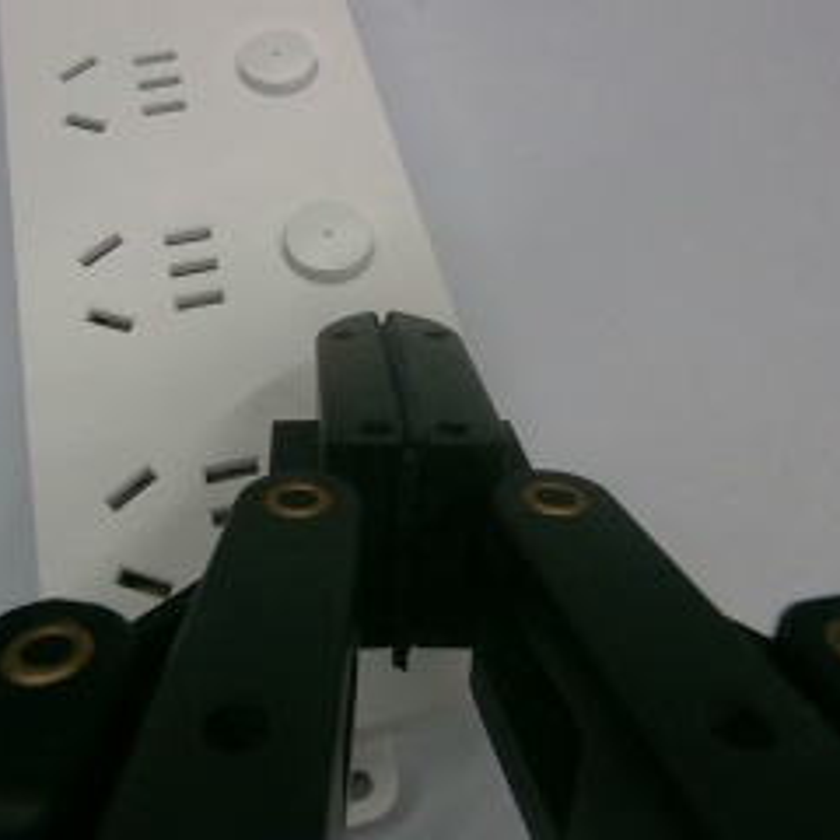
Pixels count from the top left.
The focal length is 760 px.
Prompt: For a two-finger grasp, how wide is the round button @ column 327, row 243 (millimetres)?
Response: 15 millimeters.

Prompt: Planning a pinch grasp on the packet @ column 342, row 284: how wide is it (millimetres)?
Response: There isn't a packet in this view.

